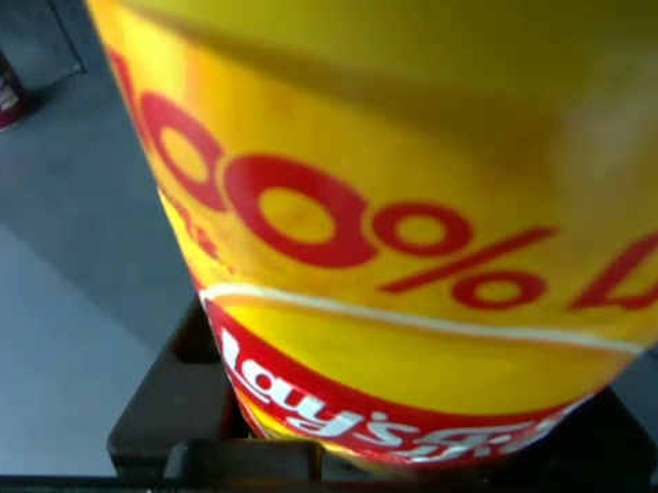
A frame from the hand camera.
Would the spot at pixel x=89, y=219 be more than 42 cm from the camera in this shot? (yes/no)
no

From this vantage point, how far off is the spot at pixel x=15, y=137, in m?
0.360

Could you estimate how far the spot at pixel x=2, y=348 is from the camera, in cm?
23.9

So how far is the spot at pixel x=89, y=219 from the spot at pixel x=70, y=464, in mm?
161

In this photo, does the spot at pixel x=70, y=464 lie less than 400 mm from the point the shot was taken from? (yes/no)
yes

